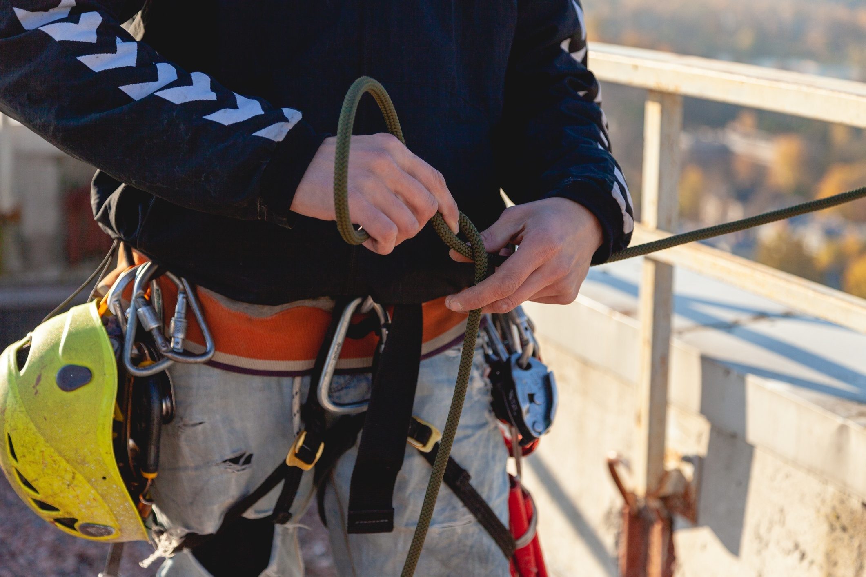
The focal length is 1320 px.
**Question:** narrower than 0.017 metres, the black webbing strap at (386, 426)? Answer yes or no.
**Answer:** no

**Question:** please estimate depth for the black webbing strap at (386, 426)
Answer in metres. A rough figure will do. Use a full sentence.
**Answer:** From where the picture was taken, the black webbing strap at (386, 426) is about 1.2 metres away.

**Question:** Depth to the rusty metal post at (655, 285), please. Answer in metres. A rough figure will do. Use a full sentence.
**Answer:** From where the picture was taken, the rusty metal post at (655, 285) is about 1.8 metres away.

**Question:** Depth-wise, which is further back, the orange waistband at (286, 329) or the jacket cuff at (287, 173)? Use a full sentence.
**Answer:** Of the orange waistband at (286, 329) and the jacket cuff at (287, 173), the one sitting further away is the orange waistband.

